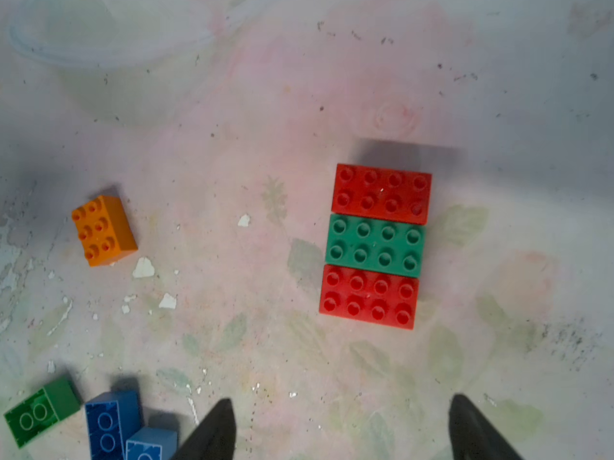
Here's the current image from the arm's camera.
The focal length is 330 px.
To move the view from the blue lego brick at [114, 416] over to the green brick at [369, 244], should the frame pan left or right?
Right
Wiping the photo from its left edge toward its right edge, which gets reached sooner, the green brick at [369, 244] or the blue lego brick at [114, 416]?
The blue lego brick
